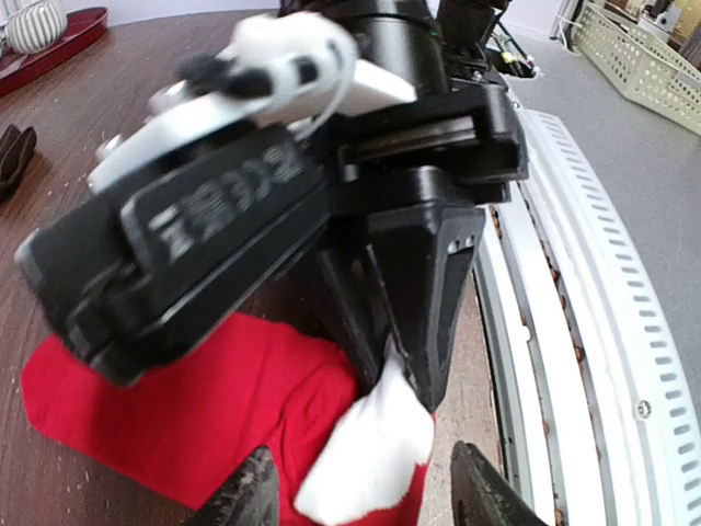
Where does the plain red fabric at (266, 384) sit, left or right, with respect to the gripper?
Answer: My answer: left.
From the tips of the fingers, how far forward along the approach axis is the plain red fabric?
Answer: Roughly 47 mm.
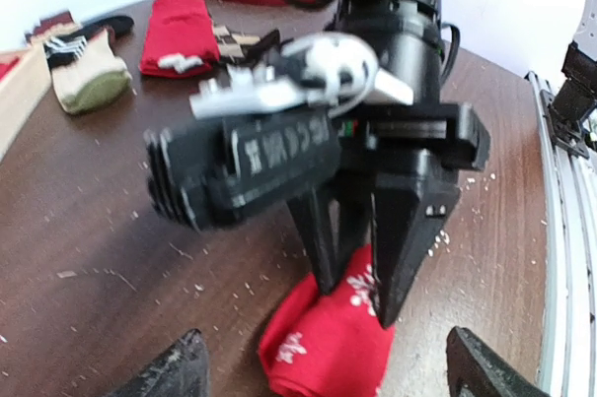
From the tips of the fingers, how far forward along the approach axis is the red sock at (326, 346)?
Answer: Roughly 23 mm.
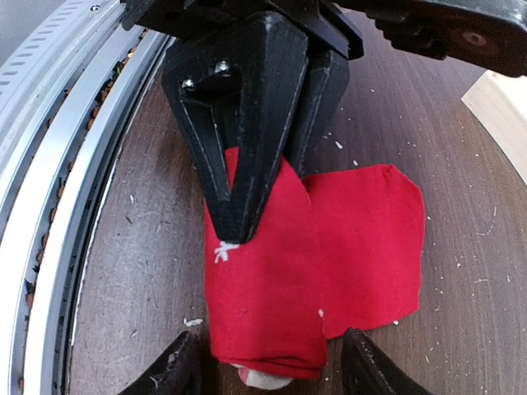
From the tips of the fingers, how far forward along the approach axis is the plain red fabric at (333, 251)?
Answer: Roughly 43 mm.
